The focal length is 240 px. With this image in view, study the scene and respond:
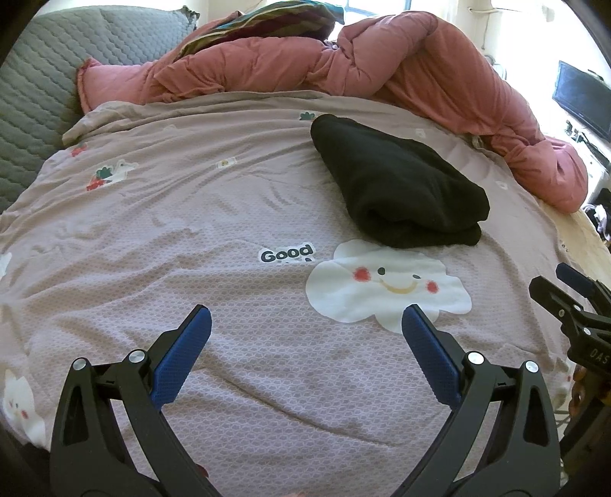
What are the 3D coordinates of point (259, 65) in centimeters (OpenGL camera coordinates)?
(-11.4, 44.5, -45.6)

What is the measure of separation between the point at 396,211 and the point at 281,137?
27.1cm

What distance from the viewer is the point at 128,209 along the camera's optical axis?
22.3cm

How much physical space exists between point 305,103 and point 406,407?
0.597 m

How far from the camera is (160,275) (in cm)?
16.7

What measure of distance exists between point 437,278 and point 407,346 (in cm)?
7.6

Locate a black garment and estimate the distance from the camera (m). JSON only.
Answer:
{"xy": [397, 184], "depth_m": 0.202}

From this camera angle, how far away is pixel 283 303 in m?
0.164

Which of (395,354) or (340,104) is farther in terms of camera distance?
(340,104)

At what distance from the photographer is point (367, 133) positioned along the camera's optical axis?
0.280 meters

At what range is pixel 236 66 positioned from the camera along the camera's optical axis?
17.27 inches

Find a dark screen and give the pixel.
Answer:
[584,99]

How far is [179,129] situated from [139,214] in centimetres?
29.2

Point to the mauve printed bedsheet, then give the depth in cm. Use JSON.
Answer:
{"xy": [191, 229], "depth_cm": 21.4}

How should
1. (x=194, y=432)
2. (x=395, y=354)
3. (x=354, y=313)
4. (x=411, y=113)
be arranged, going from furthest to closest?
(x=411, y=113) > (x=354, y=313) > (x=395, y=354) > (x=194, y=432)

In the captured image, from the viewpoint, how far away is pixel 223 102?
1.562 feet

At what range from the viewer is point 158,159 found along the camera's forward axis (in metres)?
0.311

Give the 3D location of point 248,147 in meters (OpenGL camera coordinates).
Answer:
(-0.092, 0.157, -0.355)

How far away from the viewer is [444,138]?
507mm

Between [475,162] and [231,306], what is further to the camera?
[475,162]
